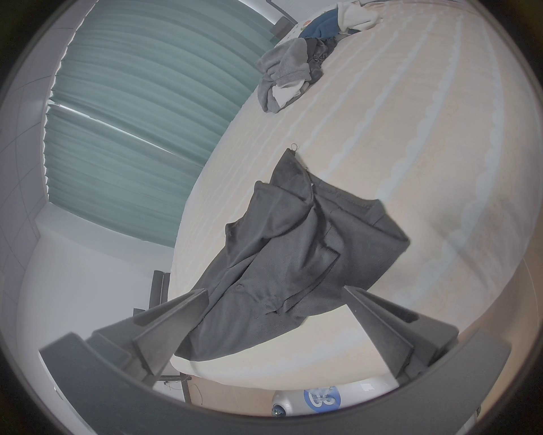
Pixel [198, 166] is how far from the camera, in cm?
About 157.4 cm from the camera.
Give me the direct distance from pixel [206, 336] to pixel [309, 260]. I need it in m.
They're about 0.309 m apart.
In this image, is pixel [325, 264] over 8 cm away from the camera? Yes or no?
Yes
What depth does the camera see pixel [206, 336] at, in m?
Estimated at 0.255 m.
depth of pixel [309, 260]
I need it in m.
That's 0.138 m.
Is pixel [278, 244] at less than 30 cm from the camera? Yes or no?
Yes
